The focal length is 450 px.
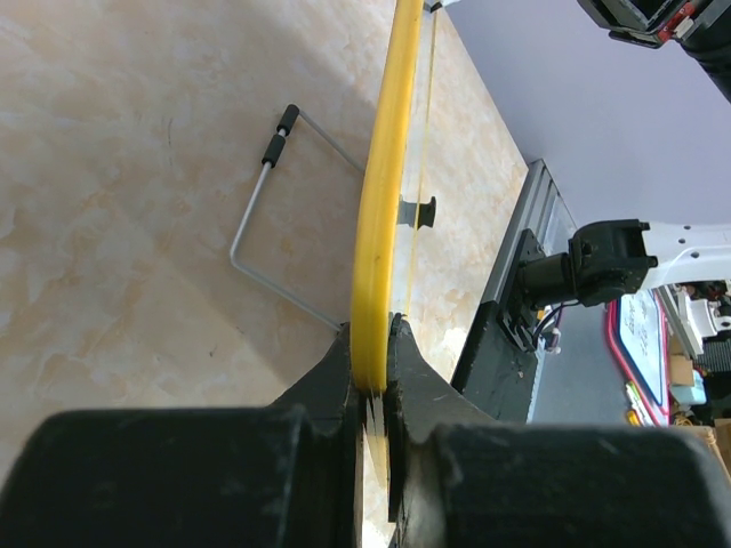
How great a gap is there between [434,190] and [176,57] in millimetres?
290

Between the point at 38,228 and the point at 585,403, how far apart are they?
697 millimetres

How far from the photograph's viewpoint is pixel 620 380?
2.732 ft

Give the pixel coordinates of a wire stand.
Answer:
[268,228]

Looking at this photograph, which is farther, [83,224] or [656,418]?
[656,418]

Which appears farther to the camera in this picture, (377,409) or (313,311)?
(313,311)

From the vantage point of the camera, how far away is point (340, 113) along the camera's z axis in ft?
1.292

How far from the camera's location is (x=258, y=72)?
0.330 m

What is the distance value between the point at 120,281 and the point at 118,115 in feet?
0.307

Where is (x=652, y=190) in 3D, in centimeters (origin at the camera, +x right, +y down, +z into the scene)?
(46.6, -14.0, 73.1)

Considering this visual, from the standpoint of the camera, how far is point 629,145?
0.702 meters

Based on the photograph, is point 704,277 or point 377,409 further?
point 704,277

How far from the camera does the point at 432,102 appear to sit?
53.8 cm

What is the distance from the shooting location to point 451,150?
1.796 ft

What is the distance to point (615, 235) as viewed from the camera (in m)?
0.489

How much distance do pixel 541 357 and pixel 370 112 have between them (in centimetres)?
38.1

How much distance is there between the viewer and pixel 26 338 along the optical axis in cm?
18.9

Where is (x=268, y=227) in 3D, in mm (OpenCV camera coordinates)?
(-69, -32, 302)
